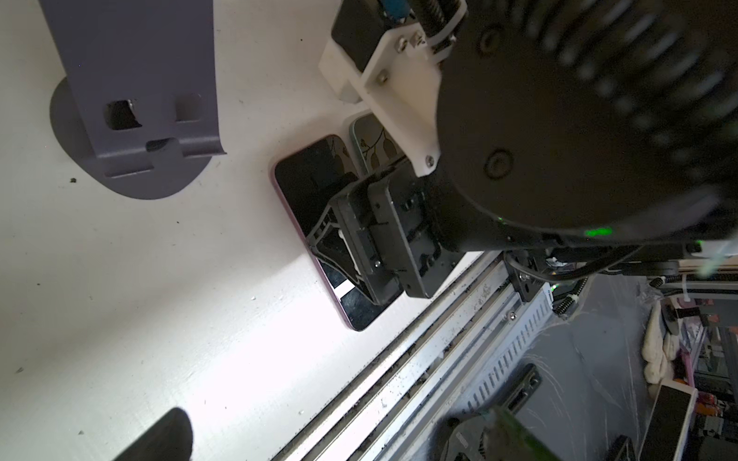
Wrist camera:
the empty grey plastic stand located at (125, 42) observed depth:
12 centimetres.
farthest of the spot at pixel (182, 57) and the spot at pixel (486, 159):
The spot at pixel (182, 57).
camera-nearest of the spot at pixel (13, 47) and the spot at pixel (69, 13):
The spot at pixel (69, 13).
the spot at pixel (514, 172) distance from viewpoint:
7 centimetres.
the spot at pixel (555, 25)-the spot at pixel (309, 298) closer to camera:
The spot at pixel (555, 25).
